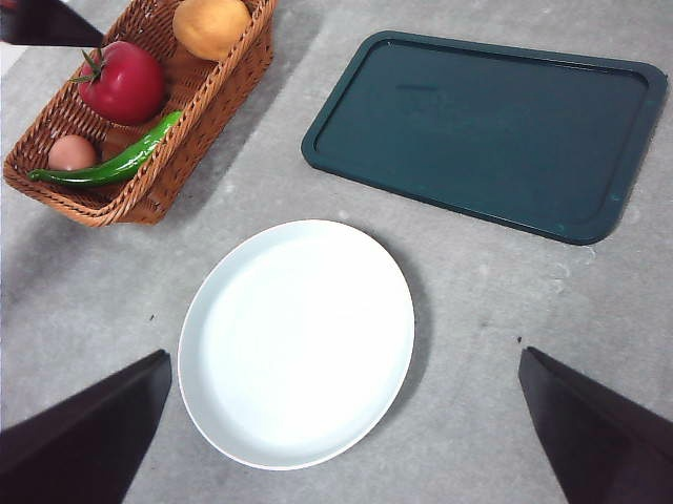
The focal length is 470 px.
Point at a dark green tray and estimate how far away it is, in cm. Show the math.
Position in the image: (490, 130)
Opposite edges: (339, 79), (641, 163)
Apparent span = √((641 - 339)² + (163 - 79)²) = 313 px
Real span ≈ 26.8 cm
Distance = focal length × real span / apparent span = 470 × 26.8 / 313 = 40.2 cm
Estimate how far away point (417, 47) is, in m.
0.454
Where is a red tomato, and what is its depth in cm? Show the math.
Position in the image: (122, 81)
Opposite edges: (99, 116), (146, 51)
Apparent span = √((146 - 99)² + (116 - 51)²) = 80 px
Real span ≈ 8.3 cm
Distance = focal length × real span / apparent span = 470 × 8.3 / 80 = 48.8 cm
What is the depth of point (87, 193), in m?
0.473
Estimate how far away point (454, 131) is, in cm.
39.8
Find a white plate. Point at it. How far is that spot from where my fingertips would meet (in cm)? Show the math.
Where the fingertips would meet: pixel (348, 364), depth ≈ 12.3 cm
White plate: pixel (297, 341), depth ≈ 35.7 cm
Ahead = object depth - fingertip depth = 35.7 - 12.3 = 23.4 cm
Right of the fingertips ≈ -3.7 cm
Down from the fingertips ≈ 3.9 cm
Straight-line distance = √(ahead² + right² + down²) = √(23.4² + (-3.7)² + 3.9²) = 24.0 cm
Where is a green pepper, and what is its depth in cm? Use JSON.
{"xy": [110, 164], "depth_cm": 45.4}
